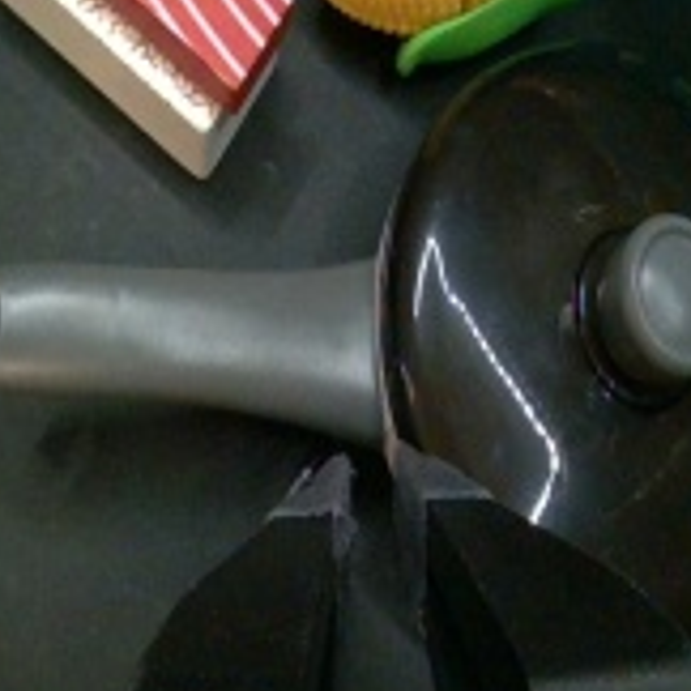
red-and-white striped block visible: Yes
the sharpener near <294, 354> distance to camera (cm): No sharpener visible
